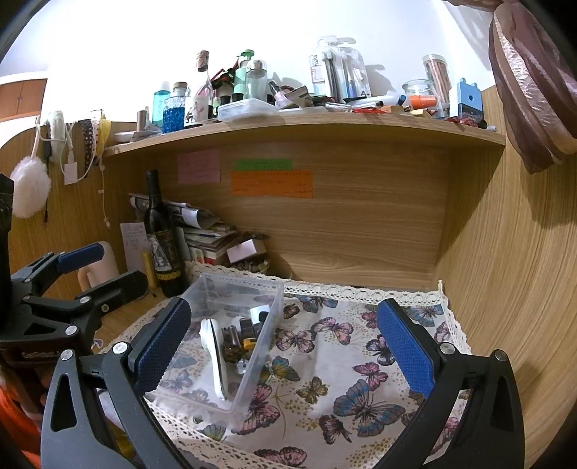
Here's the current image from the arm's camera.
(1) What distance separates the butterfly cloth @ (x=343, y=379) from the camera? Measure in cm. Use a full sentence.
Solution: The butterfly cloth @ (x=343, y=379) is at a depth of 26.6 cm.
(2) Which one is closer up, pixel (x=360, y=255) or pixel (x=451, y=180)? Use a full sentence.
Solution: In this photo, of pixel (x=360, y=255) and pixel (x=451, y=180), the one closer to the camera is pixel (x=451, y=180).
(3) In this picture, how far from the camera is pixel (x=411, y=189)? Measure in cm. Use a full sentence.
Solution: Pixel (x=411, y=189) appears at a camera distance of 42.1 cm.
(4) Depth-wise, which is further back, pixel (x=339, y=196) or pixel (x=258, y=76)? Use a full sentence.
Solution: For pixel (x=339, y=196) versus pixel (x=258, y=76), the deeper object is pixel (x=339, y=196).
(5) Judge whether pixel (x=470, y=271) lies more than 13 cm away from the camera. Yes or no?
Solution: Yes.
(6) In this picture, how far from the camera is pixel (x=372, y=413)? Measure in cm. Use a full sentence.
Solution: Seen from the camera, pixel (x=372, y=413) lies at a depth of 20.3 cm.
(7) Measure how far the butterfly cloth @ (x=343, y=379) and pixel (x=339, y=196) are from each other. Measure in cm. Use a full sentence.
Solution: Going straight from the butterfly cloth @ (x=343, y=379) to pixel (x=339, y=196) covers 36.5 cm.
